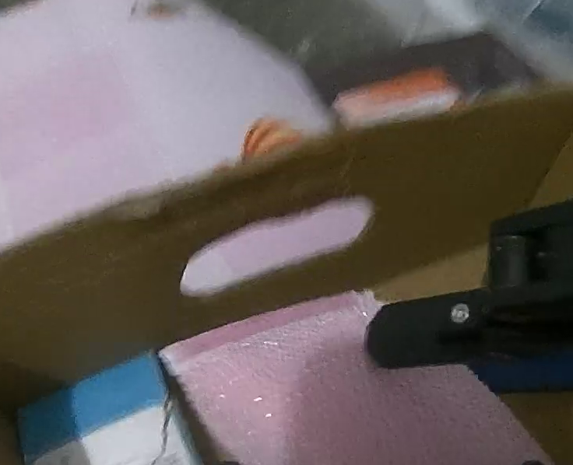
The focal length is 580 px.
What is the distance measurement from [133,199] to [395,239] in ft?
0.40

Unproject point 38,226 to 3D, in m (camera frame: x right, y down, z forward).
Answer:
(-0.140, -0.008, 0.308)

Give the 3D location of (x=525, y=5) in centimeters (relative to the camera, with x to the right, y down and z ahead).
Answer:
(23.9, -25.1, 54.7)

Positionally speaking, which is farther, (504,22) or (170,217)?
(504,22)

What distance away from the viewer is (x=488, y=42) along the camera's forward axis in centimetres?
51.4

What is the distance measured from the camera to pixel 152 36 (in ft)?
1.36

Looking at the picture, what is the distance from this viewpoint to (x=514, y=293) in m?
0.10

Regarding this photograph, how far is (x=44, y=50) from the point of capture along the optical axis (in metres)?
0.41

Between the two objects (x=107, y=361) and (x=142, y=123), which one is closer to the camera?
(x=107, y=361)

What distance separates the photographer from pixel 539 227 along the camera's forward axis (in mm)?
105

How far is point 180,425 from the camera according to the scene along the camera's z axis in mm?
216

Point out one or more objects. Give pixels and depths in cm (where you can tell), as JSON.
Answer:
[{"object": "pink bed sheet", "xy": [10, 119], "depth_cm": 36.1}, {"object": "open cardboard box", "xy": [80, 243], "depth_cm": 16.8}, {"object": "pink bubble-wrap sheet", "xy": [368, 422]}]

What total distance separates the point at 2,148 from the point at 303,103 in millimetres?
210

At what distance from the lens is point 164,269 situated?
0.20 metres

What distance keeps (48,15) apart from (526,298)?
1.518 ft

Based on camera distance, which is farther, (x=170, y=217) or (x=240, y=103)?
(x=240, y=103)

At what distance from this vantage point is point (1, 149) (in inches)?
13.55

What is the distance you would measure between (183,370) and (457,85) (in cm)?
35.0
